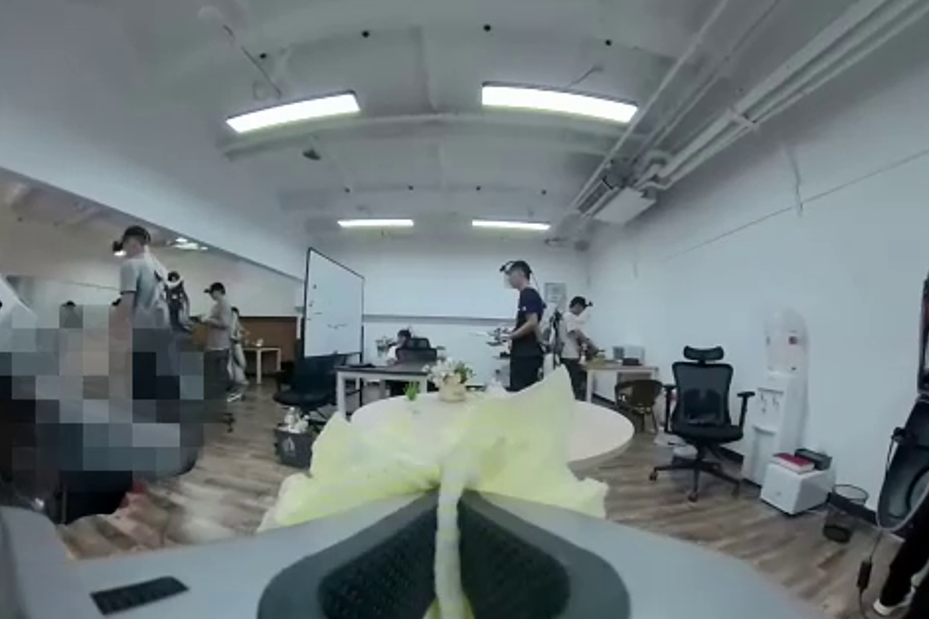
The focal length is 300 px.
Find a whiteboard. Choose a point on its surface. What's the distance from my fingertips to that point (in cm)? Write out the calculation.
Where the fingertips would meet: pixel (432, 487), depth: about 10.7 cm
Whiteboard: pixel (333, 287), depth: about 279.7 cm
Forward = object depth - fingertip depth = 279.7 - 10.7 = 269.0 cm
Right of the fingertips: about -115.2 cm
Down from the fingertips: about -62.8 cm
Straight-line distance = sqrt(forward^2 + right^2 + down^2) = sqrt(269.0^2 + (-115.2)^2 + (-62.8)^2) = 299.3 cm
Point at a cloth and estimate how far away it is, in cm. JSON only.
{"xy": [505, 445], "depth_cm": 11.4}
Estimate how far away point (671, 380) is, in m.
3.229
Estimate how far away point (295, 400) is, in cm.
249.8
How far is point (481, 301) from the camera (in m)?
5.837
